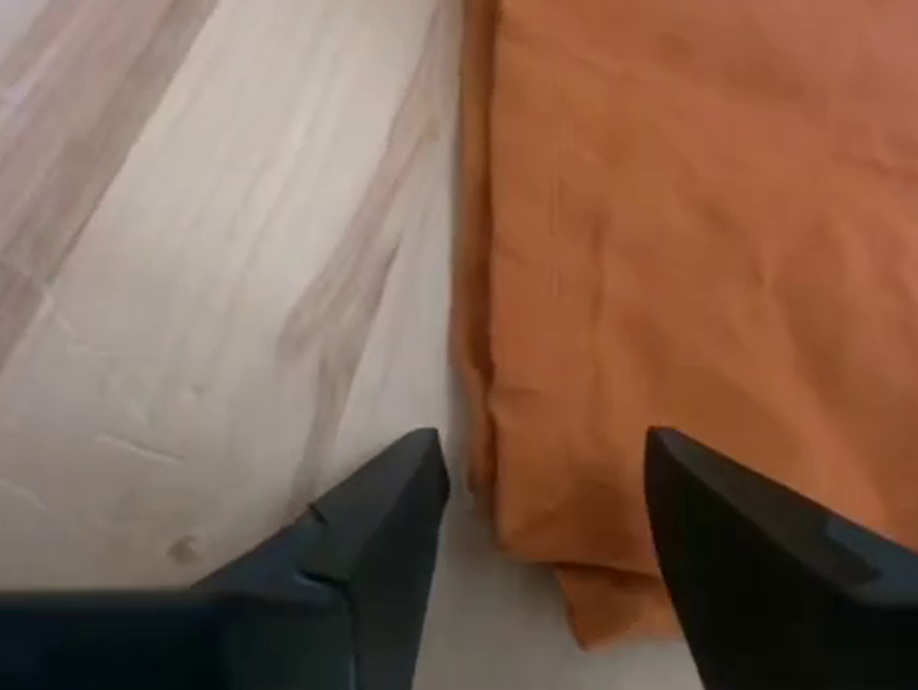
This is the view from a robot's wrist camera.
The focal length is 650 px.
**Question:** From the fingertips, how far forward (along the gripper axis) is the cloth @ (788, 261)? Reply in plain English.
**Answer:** The along-axis distance from the fingertips to the cloth works out to 46mm.

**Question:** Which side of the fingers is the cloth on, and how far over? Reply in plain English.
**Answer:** Relative to the jaws, the side-to-side position of the cloth is 58mm right.

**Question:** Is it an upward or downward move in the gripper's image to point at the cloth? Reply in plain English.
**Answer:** From the wrist cam's viewpoint, getting the tool on the cloth means going up.

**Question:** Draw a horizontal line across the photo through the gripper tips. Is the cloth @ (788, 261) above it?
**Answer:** Yes.

